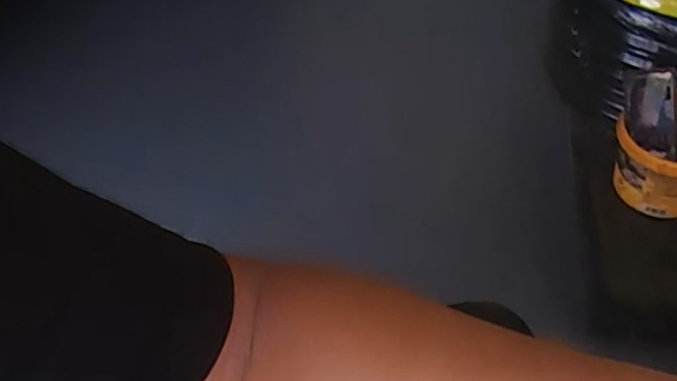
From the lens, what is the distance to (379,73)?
0.488m

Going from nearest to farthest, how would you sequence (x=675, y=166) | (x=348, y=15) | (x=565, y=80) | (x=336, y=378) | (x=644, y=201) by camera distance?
1. (x=336, y=378)
2. (x=348, y=15)
3. (x=675, y=166)
4. (x=644, y=201)
5. (x=565, y=80)

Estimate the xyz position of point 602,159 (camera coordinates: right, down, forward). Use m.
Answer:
(0.563, -0.065, 1.144)

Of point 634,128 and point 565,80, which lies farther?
point 565,80

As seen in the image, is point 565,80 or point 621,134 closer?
point 621,134

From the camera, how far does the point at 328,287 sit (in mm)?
281

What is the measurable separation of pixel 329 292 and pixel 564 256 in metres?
1.107

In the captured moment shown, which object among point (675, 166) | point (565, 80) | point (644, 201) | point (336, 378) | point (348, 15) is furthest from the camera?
point (565, 80)

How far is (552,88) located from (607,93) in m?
0.111

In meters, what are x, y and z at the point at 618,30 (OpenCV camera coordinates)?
(0.518, -0.296, 0.978)

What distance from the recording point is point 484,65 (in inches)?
49.41

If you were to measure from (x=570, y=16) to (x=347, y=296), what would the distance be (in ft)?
2.968

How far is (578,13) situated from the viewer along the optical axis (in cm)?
97.0

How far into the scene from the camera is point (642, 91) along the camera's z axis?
836 millimetres

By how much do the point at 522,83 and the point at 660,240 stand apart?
0.434 m

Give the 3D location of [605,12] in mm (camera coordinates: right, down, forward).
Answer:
(482, -321, 954)

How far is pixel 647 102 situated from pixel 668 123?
5.3cm

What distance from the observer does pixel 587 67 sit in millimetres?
1057

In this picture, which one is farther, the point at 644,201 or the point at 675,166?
the point at 644,201

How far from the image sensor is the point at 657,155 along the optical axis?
2.709 feet

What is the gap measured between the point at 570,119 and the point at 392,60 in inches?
32.17

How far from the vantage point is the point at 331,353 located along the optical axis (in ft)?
0.852

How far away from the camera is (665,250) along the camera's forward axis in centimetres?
92.1
